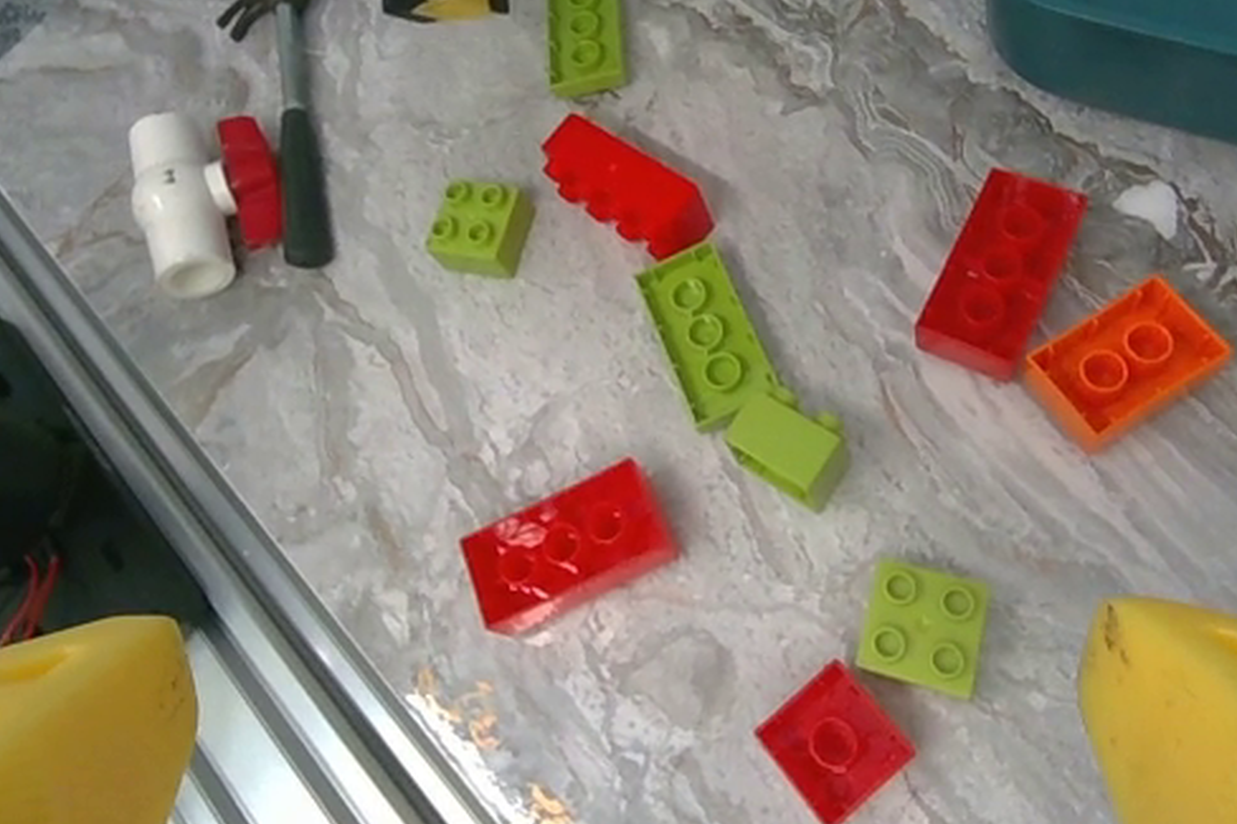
[request] A curtain drawn sideways across the camera's view hides the lime green lego near (929, 614) sooner than the orange brick near (1147, 348). Was it drawn from the right or left?
(A) left (B) right
[reply] (A)
[request] If the image were rotated 180 degrees, which side of the lime green lego near (929, 614) would the orange brick near (1147, 348) be on, left or right?
(A) left (B) right
[reply] (A)
